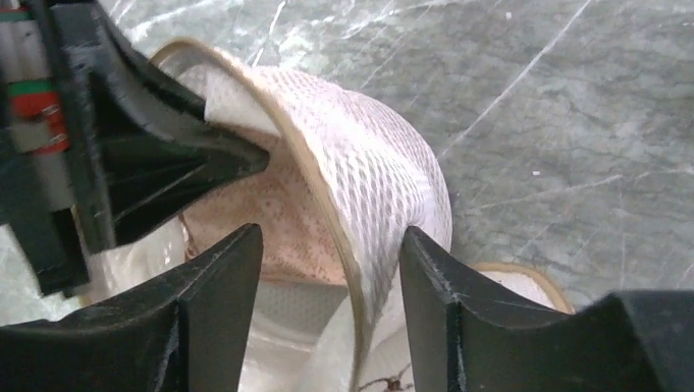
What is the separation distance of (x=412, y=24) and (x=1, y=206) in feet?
0.856

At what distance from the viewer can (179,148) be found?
6.44 inches

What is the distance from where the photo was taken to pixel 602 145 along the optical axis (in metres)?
0.262

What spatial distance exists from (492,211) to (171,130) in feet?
0.633

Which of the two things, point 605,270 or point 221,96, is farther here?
point 605,270

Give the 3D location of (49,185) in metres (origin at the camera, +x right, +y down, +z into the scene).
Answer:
(-0.086, -0.003, 0.126)

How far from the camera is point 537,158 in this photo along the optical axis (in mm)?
269

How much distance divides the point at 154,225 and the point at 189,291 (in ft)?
0.352

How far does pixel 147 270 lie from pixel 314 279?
0.127 m

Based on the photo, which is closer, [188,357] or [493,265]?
[188,357]

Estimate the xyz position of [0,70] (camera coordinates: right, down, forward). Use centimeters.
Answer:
(-8.6, -3.1, 10.8)

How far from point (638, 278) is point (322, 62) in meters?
0.240

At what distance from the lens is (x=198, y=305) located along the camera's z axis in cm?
8.8

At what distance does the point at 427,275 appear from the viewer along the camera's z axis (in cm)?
9.9

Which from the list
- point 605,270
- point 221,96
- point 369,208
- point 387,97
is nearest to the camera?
point 369,208

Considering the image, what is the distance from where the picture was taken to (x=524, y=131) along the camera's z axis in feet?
0.899

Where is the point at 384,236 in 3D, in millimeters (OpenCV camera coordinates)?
(12, 12, 136)

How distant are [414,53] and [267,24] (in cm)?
11.6

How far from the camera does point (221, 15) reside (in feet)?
1.123

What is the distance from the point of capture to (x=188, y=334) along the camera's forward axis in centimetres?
8.2

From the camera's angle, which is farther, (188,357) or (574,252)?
(574,252)

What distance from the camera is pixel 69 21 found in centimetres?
11.4

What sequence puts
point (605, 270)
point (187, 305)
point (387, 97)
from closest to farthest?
point (187, 305)
point (605, 270)
point (387, 97)
